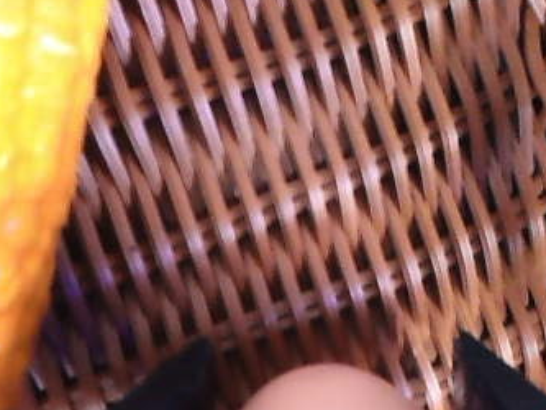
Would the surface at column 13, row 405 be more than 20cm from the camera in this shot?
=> No
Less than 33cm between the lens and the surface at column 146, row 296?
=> Yes
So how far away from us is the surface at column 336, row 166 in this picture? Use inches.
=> About 5.3in
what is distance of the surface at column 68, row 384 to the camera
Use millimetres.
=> About 144mm
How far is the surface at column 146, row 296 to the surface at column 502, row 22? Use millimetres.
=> About 81mm
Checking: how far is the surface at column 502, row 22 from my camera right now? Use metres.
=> About 0.130m
